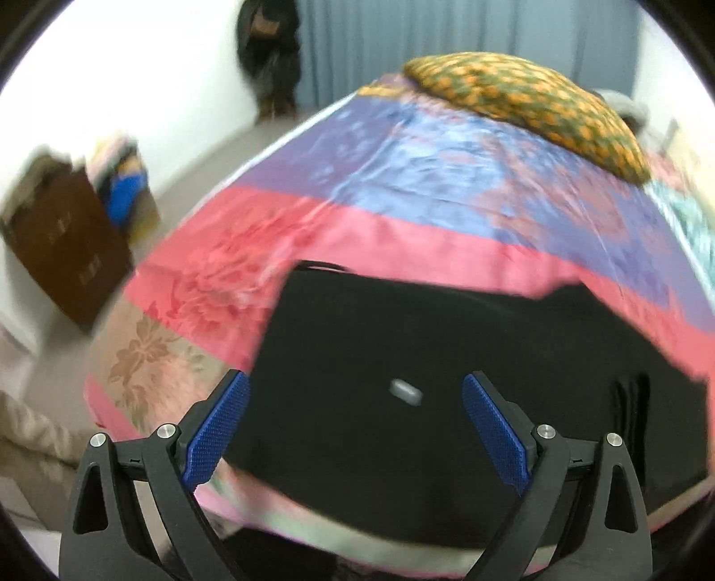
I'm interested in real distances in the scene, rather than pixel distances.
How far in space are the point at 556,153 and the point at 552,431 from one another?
35.26 inches

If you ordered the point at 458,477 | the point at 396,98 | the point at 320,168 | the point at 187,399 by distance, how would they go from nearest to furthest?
the point at 458,477 → the point at 187,399 → the point at 320,168 → the point at 396,98

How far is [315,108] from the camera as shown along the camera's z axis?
6.969ft

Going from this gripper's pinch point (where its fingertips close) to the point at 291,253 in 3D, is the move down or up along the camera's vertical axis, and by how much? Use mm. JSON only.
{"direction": "up", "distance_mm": 79}

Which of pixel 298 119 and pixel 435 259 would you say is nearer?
pixel 435 259

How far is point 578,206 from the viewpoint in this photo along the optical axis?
386 millimetres

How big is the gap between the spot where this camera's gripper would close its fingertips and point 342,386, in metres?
0.040

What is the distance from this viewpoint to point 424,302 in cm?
19.1

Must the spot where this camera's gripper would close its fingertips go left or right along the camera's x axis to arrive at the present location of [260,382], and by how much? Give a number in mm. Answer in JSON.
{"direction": "left", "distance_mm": 61}

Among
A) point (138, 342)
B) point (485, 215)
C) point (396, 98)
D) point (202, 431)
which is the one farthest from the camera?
point (396, 98)

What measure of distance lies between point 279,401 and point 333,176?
0.335 metres

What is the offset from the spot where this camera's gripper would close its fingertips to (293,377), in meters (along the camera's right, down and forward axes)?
(-0.038, 0.018, 0.036)

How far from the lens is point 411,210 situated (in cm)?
33.8

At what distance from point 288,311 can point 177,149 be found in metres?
1.904

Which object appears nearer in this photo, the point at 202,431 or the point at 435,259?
the point at 202,431

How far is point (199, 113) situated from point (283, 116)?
32.02 inches

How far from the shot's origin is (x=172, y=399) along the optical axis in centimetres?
18.0

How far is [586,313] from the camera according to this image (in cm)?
20.1

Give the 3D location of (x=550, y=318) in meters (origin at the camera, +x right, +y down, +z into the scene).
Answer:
(0.181, 0.022, 0.205)

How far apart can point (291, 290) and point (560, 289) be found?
0.823ft

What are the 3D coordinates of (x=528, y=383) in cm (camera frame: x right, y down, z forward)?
(13.4, 6.8, 17.3)

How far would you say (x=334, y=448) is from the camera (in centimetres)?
15.6

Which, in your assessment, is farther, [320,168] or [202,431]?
[320,168]

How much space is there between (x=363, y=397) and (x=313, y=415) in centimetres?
3.6

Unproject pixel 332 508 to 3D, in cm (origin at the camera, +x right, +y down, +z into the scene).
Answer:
(-1.3, 13.3, 13.3)

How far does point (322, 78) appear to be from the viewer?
186.9 cm

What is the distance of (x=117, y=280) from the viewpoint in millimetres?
821
